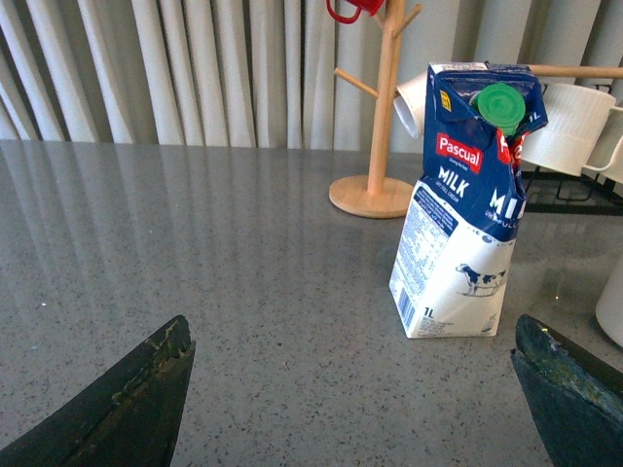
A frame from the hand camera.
Operator: As the image shows it, is the green cap at pixel column 500, row 104 left or right of the wooden mug tree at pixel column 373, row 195?
Robot: right
Operator: From the camera's view, to reach the small white cup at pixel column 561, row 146, which way must the wooden mug tree travel horizontally?
Robot: right
Operator: Is the green cap at pixel column 500, row 104 positioned nearer to the camera than the wooden mug tree, or farther away from it? Answer with closer or farther.
Robot: closer
Operator: Toward the wooden mug tree, does the green cap at pixel column 500, row 104 need to move up or down in the image?
Robot: down
Operator: Destination is the green cap at pixel column 500, row 104. Moving the small white cup there: closer to the camera or farther from the camera?
Robot: closer
Operator: The gripper's maximum opening is 7 centimetres. Is the green cap at pixel column 500, row 104 too wide to go between the fingers? Yes or no?
Robot: no
